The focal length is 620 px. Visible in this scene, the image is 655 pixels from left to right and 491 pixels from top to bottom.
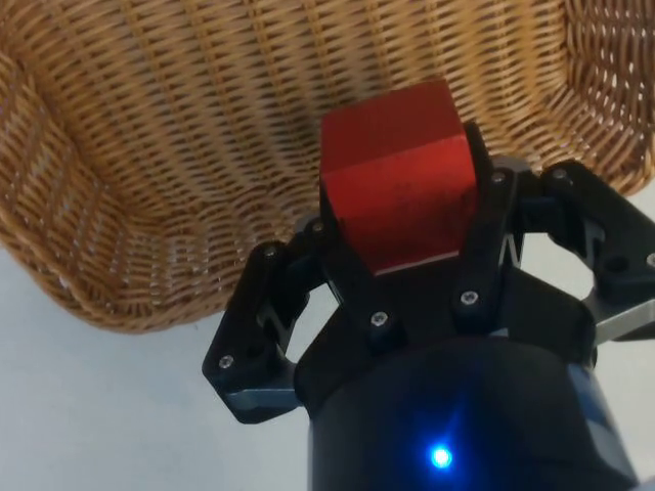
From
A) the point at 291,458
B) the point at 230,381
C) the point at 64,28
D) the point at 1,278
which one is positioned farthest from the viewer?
the point at 291,458

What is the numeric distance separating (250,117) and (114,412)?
0.286 meters

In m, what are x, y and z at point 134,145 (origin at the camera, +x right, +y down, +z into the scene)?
(-0.095, -0.054, 0.306)

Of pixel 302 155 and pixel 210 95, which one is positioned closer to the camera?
pixel 210 95

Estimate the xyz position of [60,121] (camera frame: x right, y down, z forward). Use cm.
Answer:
(-12.5, -6.3, 29.3)

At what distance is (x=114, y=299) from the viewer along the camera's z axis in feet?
1.030

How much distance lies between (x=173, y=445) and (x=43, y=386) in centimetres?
12.3

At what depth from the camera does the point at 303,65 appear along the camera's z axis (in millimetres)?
288

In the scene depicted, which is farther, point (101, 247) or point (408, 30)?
point (101, 247)

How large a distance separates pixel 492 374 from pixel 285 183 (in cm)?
23.1

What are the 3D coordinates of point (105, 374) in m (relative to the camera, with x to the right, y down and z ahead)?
(-0.159, 0.084, 0.446)

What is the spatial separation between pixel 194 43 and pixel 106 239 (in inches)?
4.29

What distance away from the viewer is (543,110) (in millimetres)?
318

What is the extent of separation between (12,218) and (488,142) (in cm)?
22.5

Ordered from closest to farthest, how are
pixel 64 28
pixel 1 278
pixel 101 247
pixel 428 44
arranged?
pixel 64 28, pixel 428 44, pixel 101 247, pixel 1 278

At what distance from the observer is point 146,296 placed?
32.0cm

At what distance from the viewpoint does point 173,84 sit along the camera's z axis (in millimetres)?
288

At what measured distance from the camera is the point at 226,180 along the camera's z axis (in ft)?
1.071

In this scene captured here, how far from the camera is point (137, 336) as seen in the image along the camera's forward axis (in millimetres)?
421

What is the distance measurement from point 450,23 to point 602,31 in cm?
6.6

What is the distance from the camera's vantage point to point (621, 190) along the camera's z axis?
11.52 inches

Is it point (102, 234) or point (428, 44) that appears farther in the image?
point (102, 234)

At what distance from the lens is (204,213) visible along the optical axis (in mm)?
335
